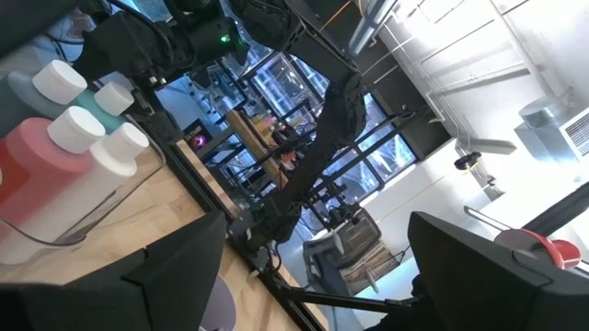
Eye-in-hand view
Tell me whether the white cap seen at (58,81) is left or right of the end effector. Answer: left
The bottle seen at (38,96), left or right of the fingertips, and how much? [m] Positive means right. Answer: -0.205
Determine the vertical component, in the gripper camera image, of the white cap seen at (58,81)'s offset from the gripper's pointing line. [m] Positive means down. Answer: -0.041
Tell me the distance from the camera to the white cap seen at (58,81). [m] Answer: 0.223
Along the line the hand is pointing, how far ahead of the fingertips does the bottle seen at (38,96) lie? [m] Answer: 0.130
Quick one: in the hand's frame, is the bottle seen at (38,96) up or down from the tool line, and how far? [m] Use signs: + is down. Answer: -0.031
